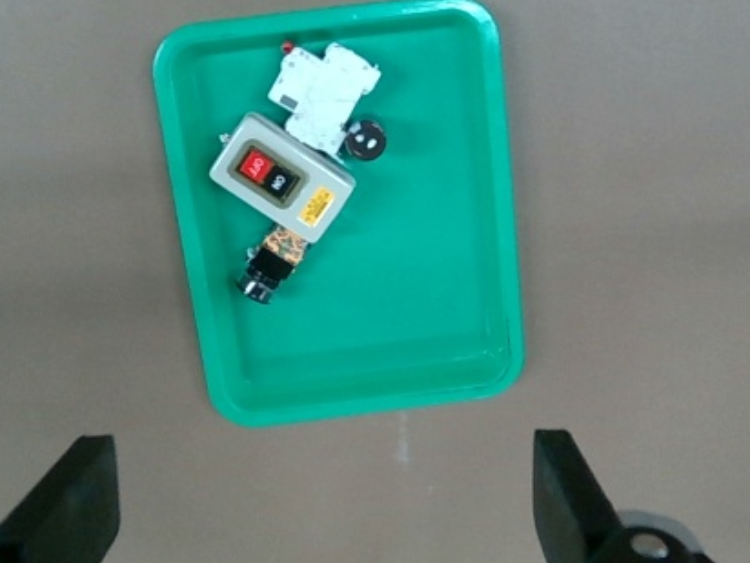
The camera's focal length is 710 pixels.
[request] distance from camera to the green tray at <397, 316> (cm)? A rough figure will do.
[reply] That's 60 cm.
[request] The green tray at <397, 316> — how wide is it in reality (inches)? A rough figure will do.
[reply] It's about 10 in across.
